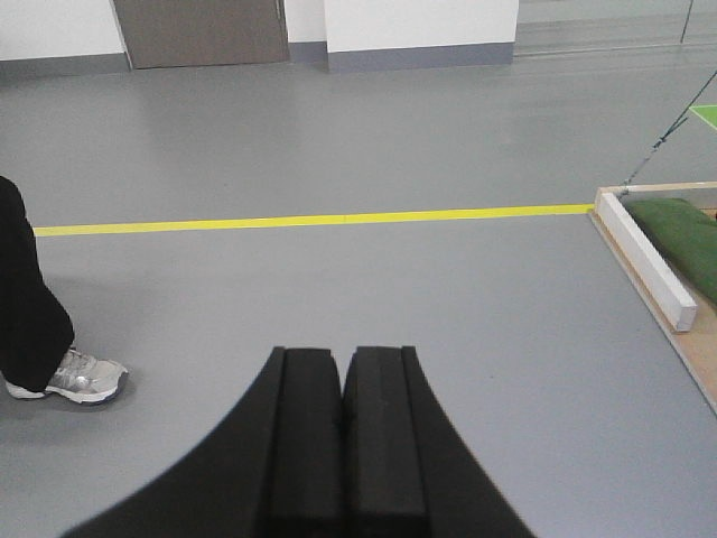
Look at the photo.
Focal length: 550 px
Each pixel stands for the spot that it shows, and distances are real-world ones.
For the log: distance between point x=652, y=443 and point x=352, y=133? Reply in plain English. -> I get 5.3 ft.
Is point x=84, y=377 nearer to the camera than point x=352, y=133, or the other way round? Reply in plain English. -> Pretty sure it's point x=84, y=377.
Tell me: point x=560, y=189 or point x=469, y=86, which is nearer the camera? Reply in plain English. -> Point x=560, y=189, by the look of it.
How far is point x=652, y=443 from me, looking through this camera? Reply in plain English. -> Estimated at 3.5 ft.
